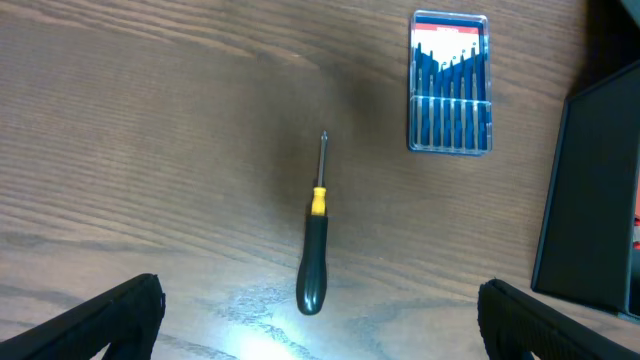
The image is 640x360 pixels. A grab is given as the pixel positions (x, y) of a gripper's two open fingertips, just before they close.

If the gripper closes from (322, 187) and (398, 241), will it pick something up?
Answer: No

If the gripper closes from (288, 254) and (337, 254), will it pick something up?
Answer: Yes

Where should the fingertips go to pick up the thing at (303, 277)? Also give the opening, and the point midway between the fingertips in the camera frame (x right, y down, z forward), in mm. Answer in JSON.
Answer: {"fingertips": [[288, 248], [338, 249]], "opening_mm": 41, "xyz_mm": [-7, 56, 266]}

